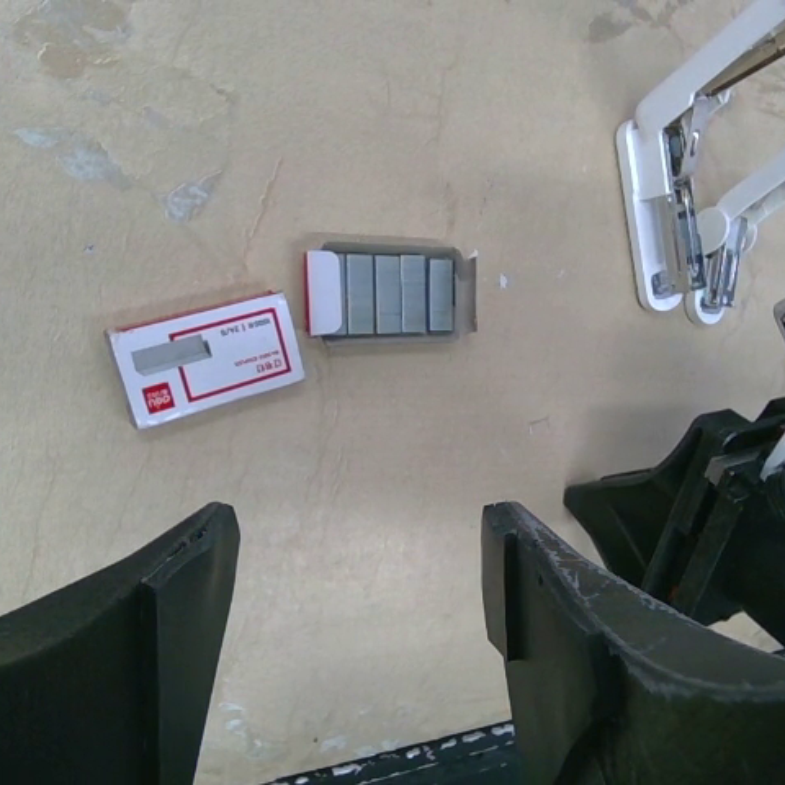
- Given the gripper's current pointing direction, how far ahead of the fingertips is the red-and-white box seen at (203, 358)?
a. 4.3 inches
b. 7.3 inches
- a.
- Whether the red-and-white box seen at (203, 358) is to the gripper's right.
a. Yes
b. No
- b.
